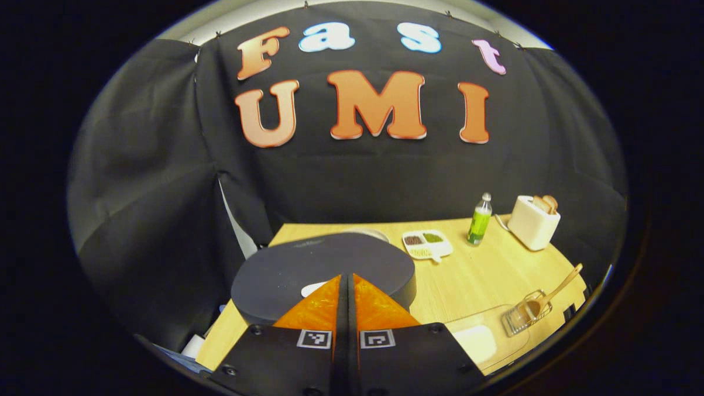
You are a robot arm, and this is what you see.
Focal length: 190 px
Q1. I'd like to know the distance between the rice cooker at (x=319, y=267) and point (x=272, y=153).
(A) 14 cm
(B) 7 cm
(C) 31 cm
(D) 66 cm
A1. (D) 66 cm

Q2. what is distance of the rice cooker at (x=319, y=267) to the camera
(A) 117 cm
(B) 24 cm
(C) 69 cm
(D) 41 cm
A2. (B) 24 cm

Q3. the camera and point (x=272, y=153) more than 130 cm apart?
(A) Yes
(B) No
A3. (B) No

Q4. Which one is more in the foreground, point (x=484, y=204) or point (x=209, y=178)?
(A) point (x=209, y=178)
(B) point (x=484, y=204)
A4. (B) point (x=484, y=204)

Q5. distance camera point (x=378, y=191)
(A) 159 cm
(B) 76 cm
A5. (B) 76 cm

Q6. How far is point (x=306, y=231) to point (x=404, y=62)?
(A) 348 cm
(B) 88 cm
(C) 175 cm
(D) 44 cm
A6. (B) 88 cm

Q7. Work out how far point (x=404, y=62) is from the camera's viewpoint.
(A) 31 cm
(B) 87 cm
(C) 145 cm
(D) 52 cm
A7. (D) 52 cm

